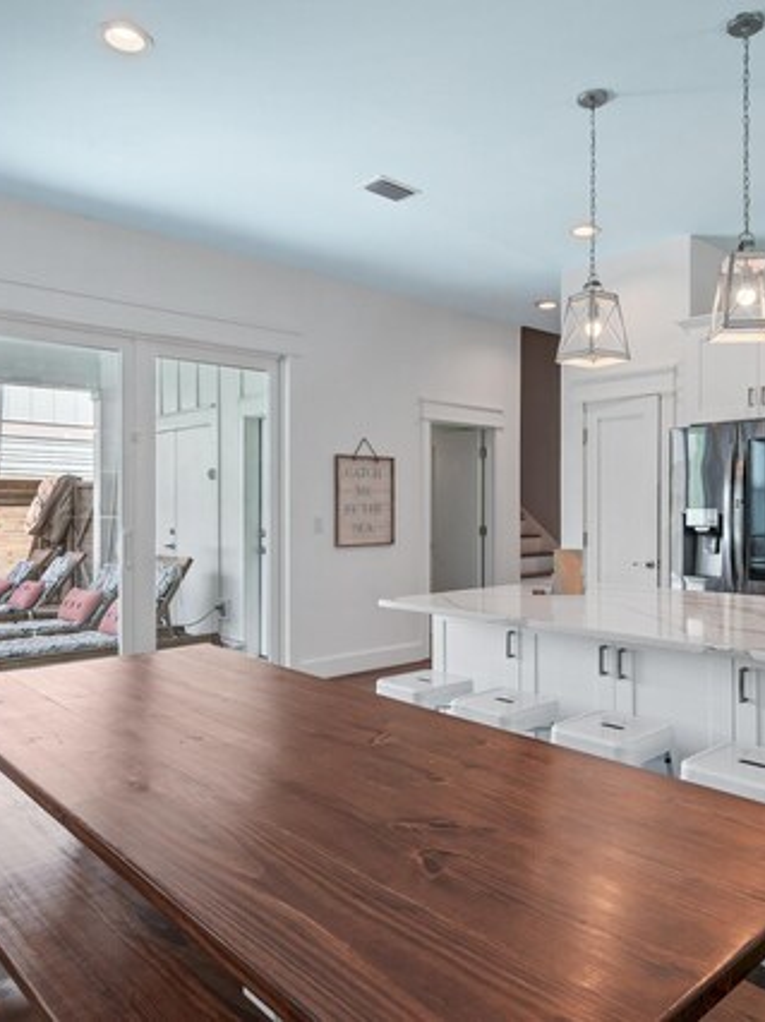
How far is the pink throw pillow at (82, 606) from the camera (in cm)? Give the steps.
Edges: (58, 606), (100, 606)
Real size ≈ 24.8 cm
Size in pixels = 100 − 58 = 42 px
Focal length ≈ 770 px
Depth = focal length × real size ÷ size in pixels = 770 × 24.8 ÷ 42 = 454.7 cm
